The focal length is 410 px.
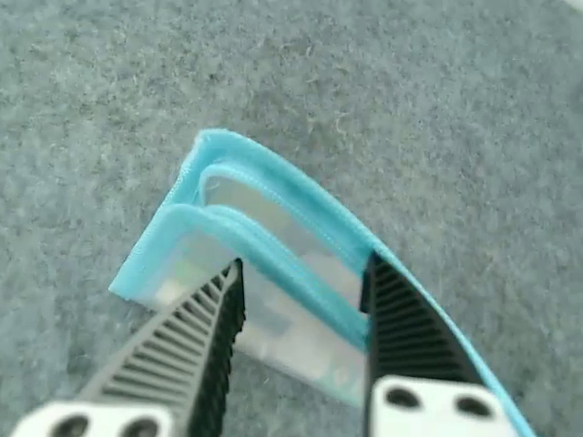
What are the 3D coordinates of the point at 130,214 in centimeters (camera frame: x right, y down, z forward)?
(-7.3, -0.5, 19.1)

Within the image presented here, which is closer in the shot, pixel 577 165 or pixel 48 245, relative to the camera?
pixel 48 245

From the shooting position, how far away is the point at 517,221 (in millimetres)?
262

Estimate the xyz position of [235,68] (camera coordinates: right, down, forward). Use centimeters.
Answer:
(-2.7, -8.0, 21.3)

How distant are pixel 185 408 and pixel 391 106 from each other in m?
0.207

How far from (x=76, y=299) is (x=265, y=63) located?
14.8 centimetres

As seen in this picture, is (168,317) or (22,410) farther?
(22,410)

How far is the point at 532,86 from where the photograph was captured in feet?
0.900

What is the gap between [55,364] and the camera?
17.7 cm

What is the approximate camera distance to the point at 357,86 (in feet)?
0.766

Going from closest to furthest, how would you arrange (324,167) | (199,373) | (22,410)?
(199,373) → (22,410) → (324,167)

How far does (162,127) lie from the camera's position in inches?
7.84

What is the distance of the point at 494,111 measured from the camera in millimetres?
263

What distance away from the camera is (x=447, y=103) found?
0.252 metres

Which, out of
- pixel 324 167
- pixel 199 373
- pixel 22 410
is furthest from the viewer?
pixel 324 167

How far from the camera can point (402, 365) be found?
0.089m

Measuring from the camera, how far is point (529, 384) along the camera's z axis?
25.5 centimetres

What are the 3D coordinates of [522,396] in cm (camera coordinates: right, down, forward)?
(14.4, 10.6, 25.3)

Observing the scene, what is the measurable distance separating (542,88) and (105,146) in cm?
27.5

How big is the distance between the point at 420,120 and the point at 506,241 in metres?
0.094

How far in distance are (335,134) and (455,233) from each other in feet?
0.308

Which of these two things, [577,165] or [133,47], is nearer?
[133,47]

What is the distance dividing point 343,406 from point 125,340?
4.54 inches
